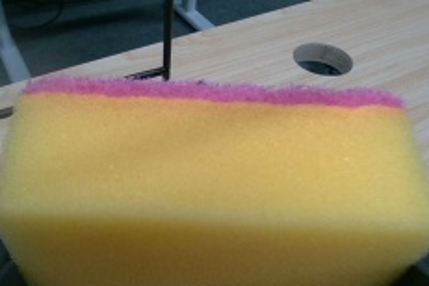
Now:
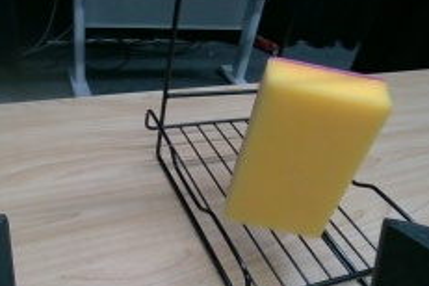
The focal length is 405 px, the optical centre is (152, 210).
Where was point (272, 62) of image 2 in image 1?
[30, 91]
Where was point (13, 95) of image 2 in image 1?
out of view
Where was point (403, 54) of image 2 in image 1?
out of view
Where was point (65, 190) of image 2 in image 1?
out of view
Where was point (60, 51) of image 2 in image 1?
out of view
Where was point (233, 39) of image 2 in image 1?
out of view
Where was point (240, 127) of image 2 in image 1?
hidden
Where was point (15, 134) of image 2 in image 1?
out of view
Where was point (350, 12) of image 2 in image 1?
out of view
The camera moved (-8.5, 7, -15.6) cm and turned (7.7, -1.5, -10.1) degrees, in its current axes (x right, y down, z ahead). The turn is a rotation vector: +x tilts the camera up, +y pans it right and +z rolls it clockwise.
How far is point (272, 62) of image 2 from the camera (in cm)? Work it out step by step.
In image 1: (30, 91)
Lens distortion: small
With the camera's turn undone = (30, 91) rotated by (-7.7, 1.5, 10.1) degrees = (62, 131)
Parallax in x = 62 - 272 = -210 px
Pixels from centre = 62 - 152 = -90 px
Depth = (focal length × move right - pixels from centre × move ahead) / parallax = (405 × (-8.5) - (-90) × (-15.6)) / (-210) = (-3442.5 - 1404) / (-210) = -4846.5 / (-210) = 23.1 cm
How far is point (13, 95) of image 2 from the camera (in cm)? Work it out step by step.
In image 1: out of view, so can't triangulate
Depth ≈ 161.7 cm
